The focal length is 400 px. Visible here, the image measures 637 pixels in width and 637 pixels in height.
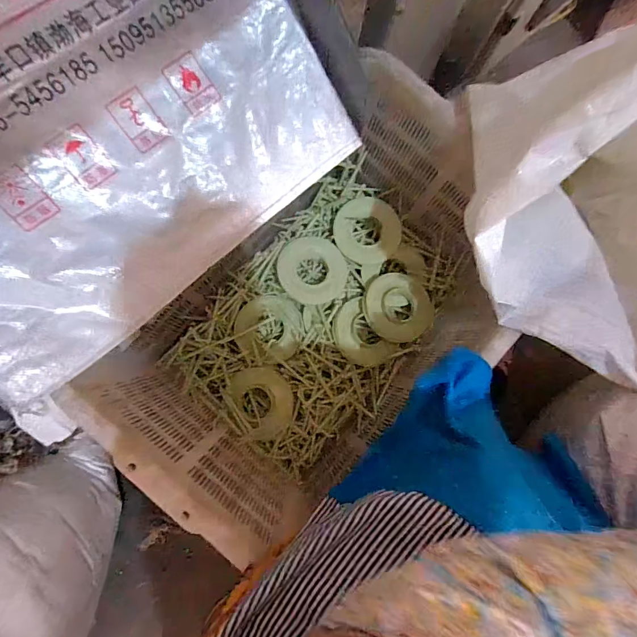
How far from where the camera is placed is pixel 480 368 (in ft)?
1.67

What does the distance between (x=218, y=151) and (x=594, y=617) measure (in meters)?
0.57

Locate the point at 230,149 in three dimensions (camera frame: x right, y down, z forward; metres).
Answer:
(-0.118, -0.229, 0.534)

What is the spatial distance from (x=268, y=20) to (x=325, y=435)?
25.40 inches

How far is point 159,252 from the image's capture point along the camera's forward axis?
525mm

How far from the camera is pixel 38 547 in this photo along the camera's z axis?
532 mm

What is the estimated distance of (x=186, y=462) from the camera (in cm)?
54.6

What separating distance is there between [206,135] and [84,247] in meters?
0.21

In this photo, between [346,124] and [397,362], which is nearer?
[346,124]

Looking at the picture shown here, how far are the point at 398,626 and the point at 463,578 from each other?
56 millimetres

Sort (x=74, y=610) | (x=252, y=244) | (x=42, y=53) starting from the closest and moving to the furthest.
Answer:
(x=42, y=53) < (x=74, y=610) < (x=252, y=244)

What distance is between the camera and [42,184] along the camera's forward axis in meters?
0.46

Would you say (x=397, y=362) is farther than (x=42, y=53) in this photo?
Yes

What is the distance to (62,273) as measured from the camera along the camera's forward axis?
1.554 feet

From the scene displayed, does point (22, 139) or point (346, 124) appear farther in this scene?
point (346, 124)

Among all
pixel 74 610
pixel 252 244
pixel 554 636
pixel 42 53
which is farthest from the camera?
pixel 252 244

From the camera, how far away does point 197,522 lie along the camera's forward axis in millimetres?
477

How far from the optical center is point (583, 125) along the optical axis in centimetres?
36.6

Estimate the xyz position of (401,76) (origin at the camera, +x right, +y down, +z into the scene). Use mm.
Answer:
(125, -366, 599)

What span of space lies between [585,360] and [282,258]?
0.51 metres

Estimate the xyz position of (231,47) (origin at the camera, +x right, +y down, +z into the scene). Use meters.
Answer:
(-0.110, -0.343, 0.501)

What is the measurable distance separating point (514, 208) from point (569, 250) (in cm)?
16.7

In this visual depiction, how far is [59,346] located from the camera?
1.550 ft
